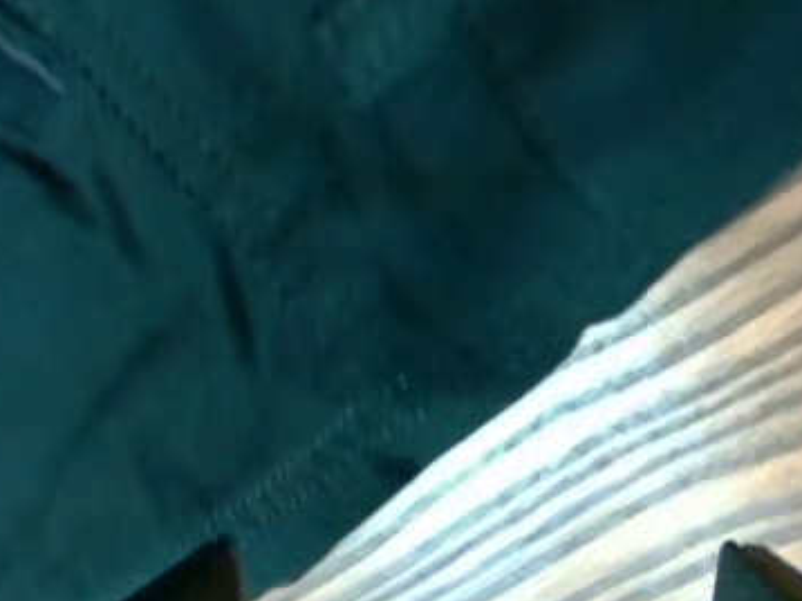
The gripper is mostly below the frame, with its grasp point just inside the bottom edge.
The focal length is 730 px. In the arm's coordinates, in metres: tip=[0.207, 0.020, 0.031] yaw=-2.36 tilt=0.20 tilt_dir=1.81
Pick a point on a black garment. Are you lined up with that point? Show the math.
Black garment: pixel (247, 167)
Where the gripper would land: (522, 369)
Offset right in the picture ≈ -0.045 m
Offset up in the picture ≈ 0.035 m
Picture right, in the arm's axes = (cos(yaw), sin(yaw)) = (cos(-2.36), sin(-2.36)) = (-0.710, -0.704)
Picture up, in the arm's axes = (-sin(yaw), cos(yaw)) = (0.704, -0.710)
Move = offset right × picture right + offset up × picture up = -0.045 × (-0.710, -0.704) + 0.035 × (0.704, -0.710) = (0.057, 0.007) m
Target = tip + move = (0.207, 0.020) + (0.057, 0.007) = (0.264, 0.027) m
Length of the move = √(0.057² + 0.007²) = 0.057 m
Lined up (within 0.02 m)? 0.057 ≥ 0.02, so no
